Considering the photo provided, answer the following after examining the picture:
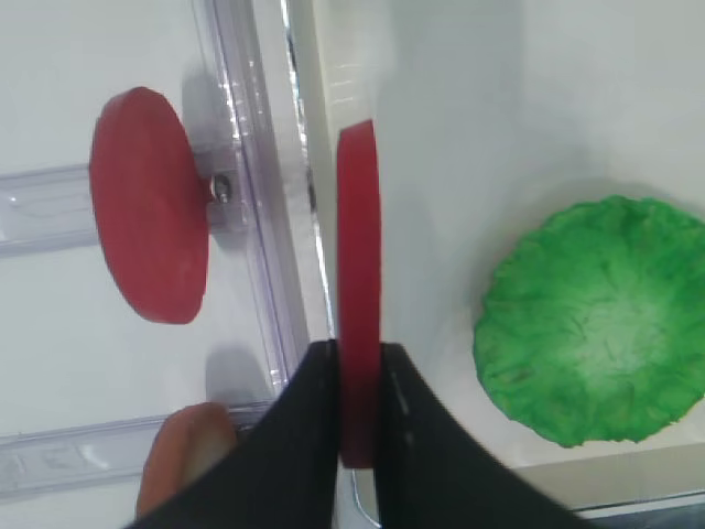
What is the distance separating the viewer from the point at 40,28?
0.208m

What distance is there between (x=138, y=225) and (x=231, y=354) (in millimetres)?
119

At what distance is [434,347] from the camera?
261 mm

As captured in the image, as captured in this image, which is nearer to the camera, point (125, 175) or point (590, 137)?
point (125, 175)

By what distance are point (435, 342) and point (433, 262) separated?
4.1cm

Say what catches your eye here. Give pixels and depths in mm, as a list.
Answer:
- smooth matt red tomato slice [356, 299]: 95 mm

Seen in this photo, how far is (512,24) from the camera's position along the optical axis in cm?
21.0

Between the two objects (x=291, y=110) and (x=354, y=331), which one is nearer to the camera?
(x=354, y=331)

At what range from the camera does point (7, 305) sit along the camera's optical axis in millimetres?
246

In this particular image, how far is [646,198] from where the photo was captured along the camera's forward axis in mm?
216

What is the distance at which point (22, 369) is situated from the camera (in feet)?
0.842

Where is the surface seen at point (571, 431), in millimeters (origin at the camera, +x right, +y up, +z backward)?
(101, -89, -254)

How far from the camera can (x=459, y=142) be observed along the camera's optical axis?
0.226 m

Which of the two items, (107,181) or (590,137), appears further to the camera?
(590,137)

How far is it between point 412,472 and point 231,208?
17.9cm

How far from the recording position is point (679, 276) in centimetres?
23.1

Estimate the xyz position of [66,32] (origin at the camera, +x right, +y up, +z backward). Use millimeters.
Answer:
(-110, 80, -209)

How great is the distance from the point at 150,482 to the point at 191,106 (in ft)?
0.466
